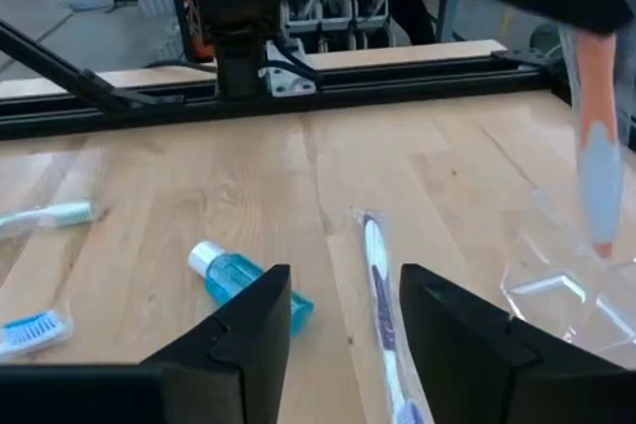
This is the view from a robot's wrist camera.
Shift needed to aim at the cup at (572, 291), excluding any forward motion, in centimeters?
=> right: 16.1, down: 8.7
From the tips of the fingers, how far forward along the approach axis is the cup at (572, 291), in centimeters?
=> 13.4
